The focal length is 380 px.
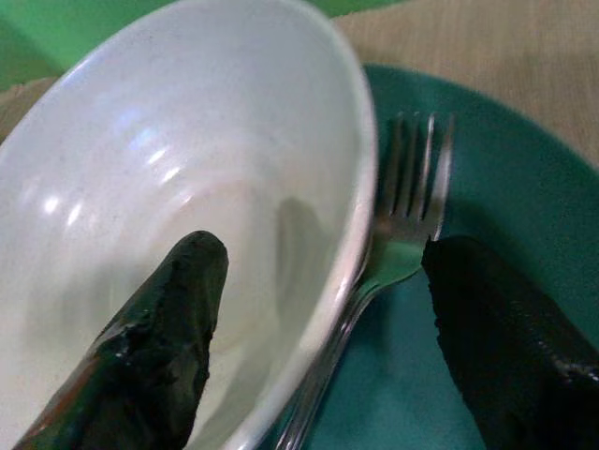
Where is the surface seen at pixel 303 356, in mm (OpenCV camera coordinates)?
(1, 28, 79)

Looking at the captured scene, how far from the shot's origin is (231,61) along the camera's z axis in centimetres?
14.6

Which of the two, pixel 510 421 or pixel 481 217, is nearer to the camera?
pixel 510 421

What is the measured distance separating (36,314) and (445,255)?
153 mm

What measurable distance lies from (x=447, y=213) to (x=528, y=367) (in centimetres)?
5.9

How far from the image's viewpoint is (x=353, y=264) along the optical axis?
3.32 inches

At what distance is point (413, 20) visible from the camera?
6.66 inches

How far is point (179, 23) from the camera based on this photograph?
147mm

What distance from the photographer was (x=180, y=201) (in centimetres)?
16.6

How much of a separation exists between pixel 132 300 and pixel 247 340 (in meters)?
0.06

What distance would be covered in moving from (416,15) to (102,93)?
0.468 feet

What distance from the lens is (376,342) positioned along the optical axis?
10.5 centimetres

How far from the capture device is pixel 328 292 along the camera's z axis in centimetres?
8.3

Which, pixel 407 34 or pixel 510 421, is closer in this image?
pixel 510 421

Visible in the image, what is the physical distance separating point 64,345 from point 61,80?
10.9 cm

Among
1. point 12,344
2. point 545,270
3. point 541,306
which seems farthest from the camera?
point 12,344

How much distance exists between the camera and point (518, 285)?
69 millimetres

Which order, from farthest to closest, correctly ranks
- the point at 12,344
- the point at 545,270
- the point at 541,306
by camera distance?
the point at 12,344 → the point at 545,270 → the point at 541,306

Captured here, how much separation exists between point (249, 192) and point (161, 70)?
0.216 ft

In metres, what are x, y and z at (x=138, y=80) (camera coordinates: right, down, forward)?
(-0.069, -0.060, 0.163)

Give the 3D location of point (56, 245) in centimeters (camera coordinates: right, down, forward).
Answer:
(-10.4, 1.0, 16.1)

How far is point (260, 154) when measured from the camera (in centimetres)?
14.8

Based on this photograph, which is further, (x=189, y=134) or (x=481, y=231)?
(x=189, y=134)
